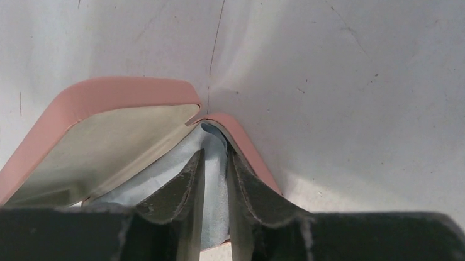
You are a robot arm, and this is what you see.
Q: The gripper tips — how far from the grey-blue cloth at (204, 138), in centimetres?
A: Distance is 1.3 centimetres.
